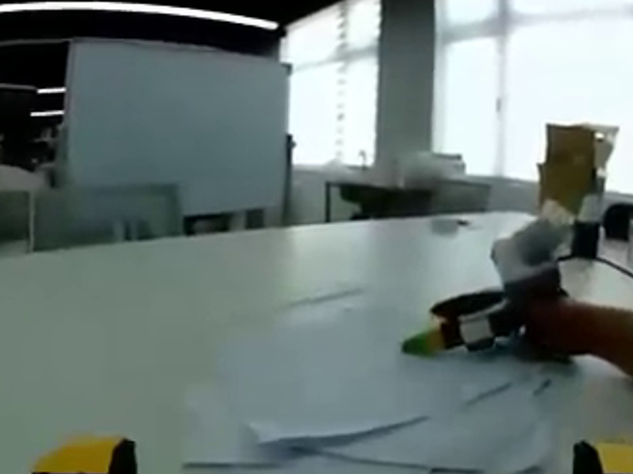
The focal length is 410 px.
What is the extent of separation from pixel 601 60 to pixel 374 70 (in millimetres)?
1991

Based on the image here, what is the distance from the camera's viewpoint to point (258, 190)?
159.4 cm

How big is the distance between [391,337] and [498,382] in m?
0.15

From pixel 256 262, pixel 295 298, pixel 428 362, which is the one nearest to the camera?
pixel 428 362

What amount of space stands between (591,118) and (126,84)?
236.9cm

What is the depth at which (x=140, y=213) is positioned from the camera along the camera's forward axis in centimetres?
108.7

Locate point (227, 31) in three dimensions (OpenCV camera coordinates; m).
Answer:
(-1.188, -2.666, 4.754)

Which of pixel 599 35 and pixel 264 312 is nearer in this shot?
pixel 264 312

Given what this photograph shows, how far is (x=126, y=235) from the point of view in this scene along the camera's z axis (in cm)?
106.3

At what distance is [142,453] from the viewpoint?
0.805 feet

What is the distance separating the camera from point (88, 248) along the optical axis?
90.8 cm

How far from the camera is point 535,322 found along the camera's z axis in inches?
15.49

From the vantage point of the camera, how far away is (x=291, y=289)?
65.0 centimetres

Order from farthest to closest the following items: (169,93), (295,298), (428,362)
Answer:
(169,93), (295,298), (428,362)

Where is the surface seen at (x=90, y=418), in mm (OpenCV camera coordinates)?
(-190, 146, 275)

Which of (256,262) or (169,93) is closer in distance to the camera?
(256,262)

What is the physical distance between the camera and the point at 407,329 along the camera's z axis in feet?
1.61

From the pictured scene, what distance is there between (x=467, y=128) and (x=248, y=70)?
72.23 inches

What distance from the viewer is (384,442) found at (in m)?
0.27

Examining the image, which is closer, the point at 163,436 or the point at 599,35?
the point at 163,436

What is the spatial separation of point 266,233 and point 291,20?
161.12 inches

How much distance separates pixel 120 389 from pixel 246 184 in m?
1.27

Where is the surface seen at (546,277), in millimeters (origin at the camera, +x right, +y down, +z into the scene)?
(238, 40, 374)
